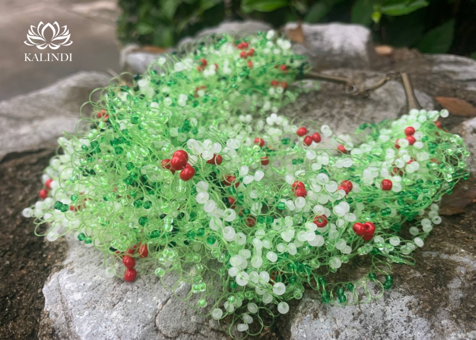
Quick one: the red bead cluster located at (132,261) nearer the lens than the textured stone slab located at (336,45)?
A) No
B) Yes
B
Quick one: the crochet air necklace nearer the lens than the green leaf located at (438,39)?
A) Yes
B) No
A
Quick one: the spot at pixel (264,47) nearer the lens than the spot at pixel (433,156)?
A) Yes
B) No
B
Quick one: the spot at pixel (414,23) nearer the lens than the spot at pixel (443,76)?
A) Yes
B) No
B
